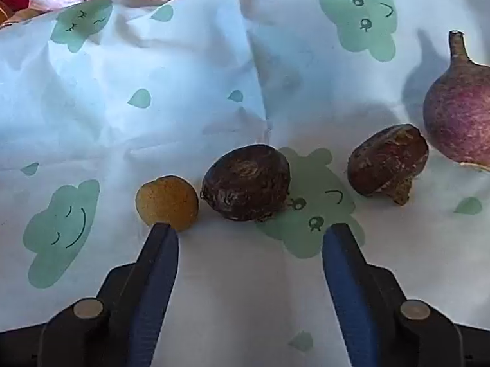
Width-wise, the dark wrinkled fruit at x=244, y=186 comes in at 3.8 centimetres.
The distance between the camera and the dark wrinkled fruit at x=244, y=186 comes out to 16.3 centimetres.
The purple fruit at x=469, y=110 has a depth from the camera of 14.9 centimetres.
